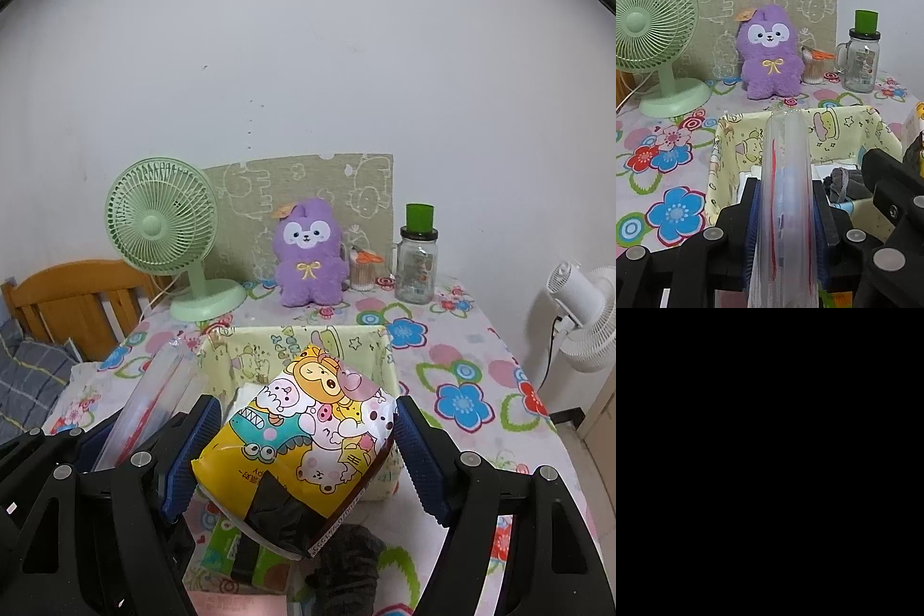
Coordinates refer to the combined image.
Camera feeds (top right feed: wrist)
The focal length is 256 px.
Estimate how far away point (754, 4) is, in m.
0.58
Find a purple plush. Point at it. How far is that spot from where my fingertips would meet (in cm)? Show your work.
Where the fingertips would meet: pixel (781, 186), depth ≈ 13.1 cm
Purple plush: pixel (770, 53), depth ≈ 52.9 cm
Ahead = object depth − fingertip depth = 52.9 − 13.1 = 39.8 cm
Right of the fingertips ≈ -2.4 cm
Down from the fingertips ≈ -17.4 cm
Distance = √(ahead² + right² + down²) = √(39.8² + (-2.4)² + (-17.4)²) = 43.5 cm
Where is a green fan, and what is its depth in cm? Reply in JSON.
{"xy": [642, 28], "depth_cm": 35.7}
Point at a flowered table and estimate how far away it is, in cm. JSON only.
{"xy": [625, 203], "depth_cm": 29.7}
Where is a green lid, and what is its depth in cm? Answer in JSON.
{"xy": [866, 21], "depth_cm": 50.1}
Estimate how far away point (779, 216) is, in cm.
8.7
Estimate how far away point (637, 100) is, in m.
0.57
